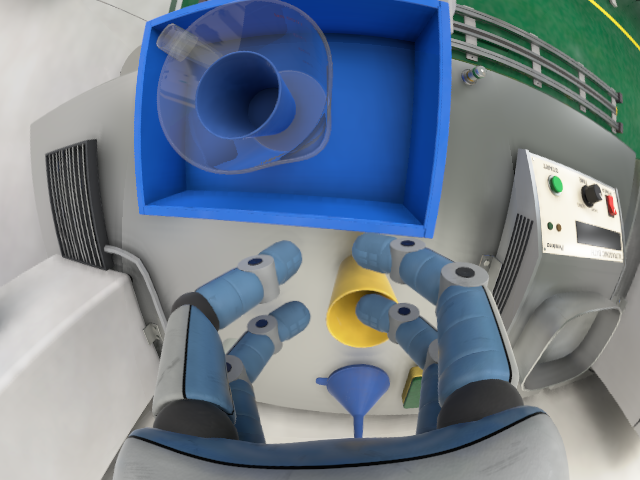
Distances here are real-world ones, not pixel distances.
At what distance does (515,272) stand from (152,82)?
0.468 m

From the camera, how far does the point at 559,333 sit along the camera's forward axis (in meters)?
0.233

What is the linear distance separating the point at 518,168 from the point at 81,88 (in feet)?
4.055

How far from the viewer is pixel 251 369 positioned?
0.320ft

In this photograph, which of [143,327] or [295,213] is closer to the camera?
[295,213]

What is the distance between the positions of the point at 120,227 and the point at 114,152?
129 millimetres

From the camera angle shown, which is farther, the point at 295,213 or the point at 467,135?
the point at 467,135

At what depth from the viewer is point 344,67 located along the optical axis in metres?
0.234

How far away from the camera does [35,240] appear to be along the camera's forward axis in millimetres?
436

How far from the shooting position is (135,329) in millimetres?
365

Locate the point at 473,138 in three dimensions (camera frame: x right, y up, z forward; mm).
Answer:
(185, 122, 248)

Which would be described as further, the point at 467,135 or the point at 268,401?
the point at 268,401

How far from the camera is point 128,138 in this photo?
28.6 centimetres

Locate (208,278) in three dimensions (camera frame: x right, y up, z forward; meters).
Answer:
(-0.168, -0.058, 0.352)

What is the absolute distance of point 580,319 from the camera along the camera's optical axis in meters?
0.223

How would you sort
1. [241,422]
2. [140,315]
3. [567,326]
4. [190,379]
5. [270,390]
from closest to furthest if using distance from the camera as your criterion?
1. [190,379]
2. [241,422]
3. [567,326]
4. [140,315]
5. [270,390]

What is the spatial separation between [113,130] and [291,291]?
1.274ft

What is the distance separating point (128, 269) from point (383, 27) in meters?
0.534

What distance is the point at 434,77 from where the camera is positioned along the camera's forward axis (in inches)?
6.64

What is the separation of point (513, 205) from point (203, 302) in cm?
34.3

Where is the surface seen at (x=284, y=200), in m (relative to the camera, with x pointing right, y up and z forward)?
(-0.037, 0.041, 0.258)

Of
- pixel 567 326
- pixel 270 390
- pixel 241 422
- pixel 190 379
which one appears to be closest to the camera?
pixel 190 379

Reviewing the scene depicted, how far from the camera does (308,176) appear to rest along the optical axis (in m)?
0.283
